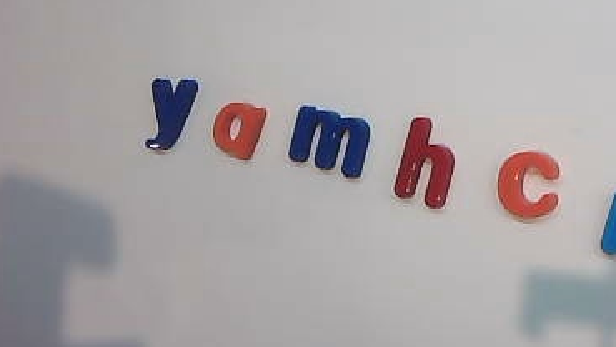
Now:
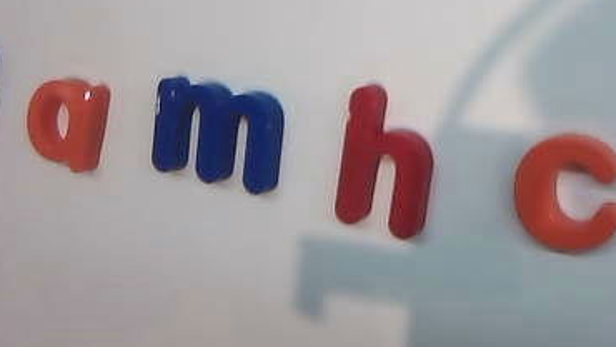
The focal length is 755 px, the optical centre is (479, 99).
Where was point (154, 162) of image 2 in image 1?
[289, 156]
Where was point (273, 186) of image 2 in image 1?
[359, 174]
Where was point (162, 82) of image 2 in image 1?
[301, 108]
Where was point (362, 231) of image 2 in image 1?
[408, 203]
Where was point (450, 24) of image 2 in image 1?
[471, 85]
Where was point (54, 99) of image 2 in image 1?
[231, 115]
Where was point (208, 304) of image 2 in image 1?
[309, 246]
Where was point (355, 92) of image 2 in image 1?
[413, 121]
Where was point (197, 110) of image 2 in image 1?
[319, 126]
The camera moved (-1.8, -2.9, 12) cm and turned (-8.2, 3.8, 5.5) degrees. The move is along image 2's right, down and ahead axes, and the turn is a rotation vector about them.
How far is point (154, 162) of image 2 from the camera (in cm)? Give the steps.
Same point in image 1: (289, 156)
Lens distortion: small
With the camera's turn undone = (289, 156) rotated by (8.2, -3.8, -5.5) degrees = (237, 69)
Disparity in y = 69 - 162 = -93 px
Pixels from centre = 69 - 99 = -30 px
Depth = (focal length * move down - pixels from centre * move ahead) / disparity = (755 * (-2.9) - (-30) * 12) / (-93) = (-2189.5 - (-360)) / (-93) = -1829.5 / (-93) = 19.7 cm
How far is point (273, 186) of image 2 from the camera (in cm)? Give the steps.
Same point in image 1: (359, 174)
Lens distortion: small
With the camera's turn undone = (359, 174) rotated by (8.2, -3.8, -5.5) degrees = (310, 80)
Disparity in y = 80 - 186 = -106 px
Pixels from centre = 80 - 99 = -19 px
Depth = (focal length * move down - pixels from centre * move ahead) / disparity = (755 * (-2.9) - (-19) * 12) / (-106) = (-2189.5 - (-228)) / (-106) = -1961.5 / (-106) = 18.5 cm
